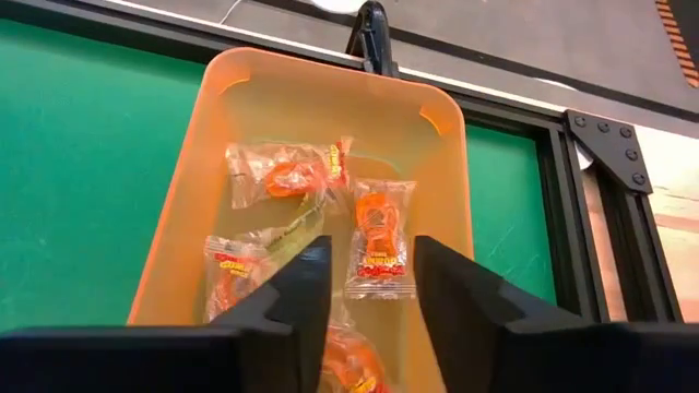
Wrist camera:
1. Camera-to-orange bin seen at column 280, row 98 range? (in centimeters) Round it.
20
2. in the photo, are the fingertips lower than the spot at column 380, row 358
no
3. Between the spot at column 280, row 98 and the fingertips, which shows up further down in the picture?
the fingertips
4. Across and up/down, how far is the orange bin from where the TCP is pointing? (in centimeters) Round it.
left by 5; up by 4
